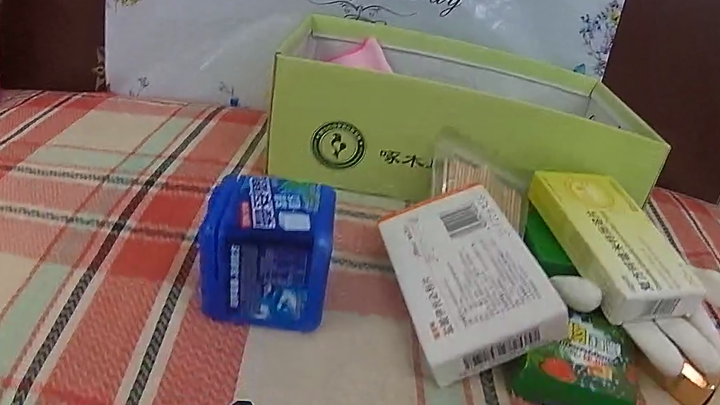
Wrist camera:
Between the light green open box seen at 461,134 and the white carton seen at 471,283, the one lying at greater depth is the light green open box.
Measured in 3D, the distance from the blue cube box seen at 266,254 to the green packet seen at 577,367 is 0.149 m.
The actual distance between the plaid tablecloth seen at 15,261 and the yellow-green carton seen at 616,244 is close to 0.335 m.
